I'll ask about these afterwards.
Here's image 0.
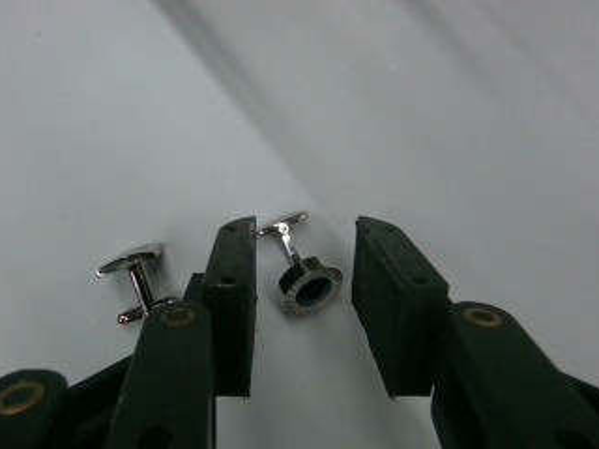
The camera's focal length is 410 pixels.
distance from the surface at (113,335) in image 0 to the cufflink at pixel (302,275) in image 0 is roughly 2.3 inches
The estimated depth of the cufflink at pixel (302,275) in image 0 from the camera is 4.2 inches.
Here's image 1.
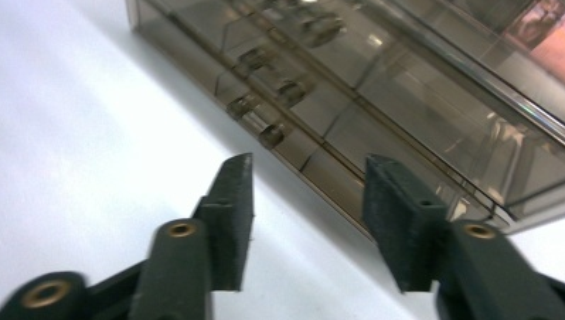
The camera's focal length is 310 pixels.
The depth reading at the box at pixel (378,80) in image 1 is 4.6 inches.
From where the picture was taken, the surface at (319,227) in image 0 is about 4.9 inches away.
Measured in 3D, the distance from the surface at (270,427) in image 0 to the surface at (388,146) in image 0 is 3.6 inches.
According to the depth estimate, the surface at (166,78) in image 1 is 7.6 inches from the camera.
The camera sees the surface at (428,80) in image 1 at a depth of 4.2 inches.
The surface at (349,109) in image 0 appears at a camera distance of 5.2 inches.
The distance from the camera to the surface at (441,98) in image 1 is 4.2 inches.
